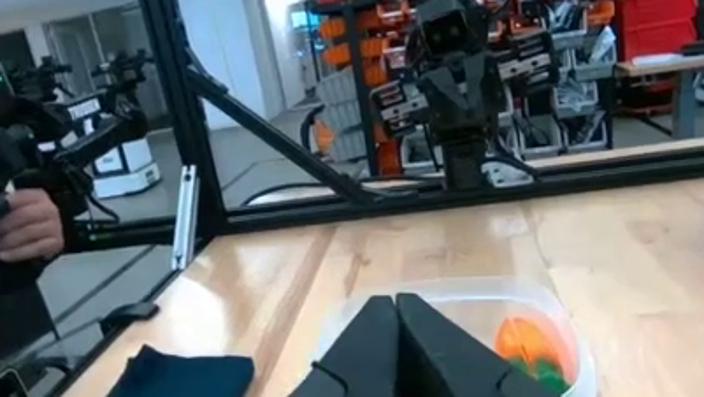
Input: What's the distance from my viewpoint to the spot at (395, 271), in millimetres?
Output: 588mm.
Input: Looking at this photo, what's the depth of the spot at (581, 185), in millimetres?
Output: 722mm.
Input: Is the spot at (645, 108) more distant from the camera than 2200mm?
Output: Yes.
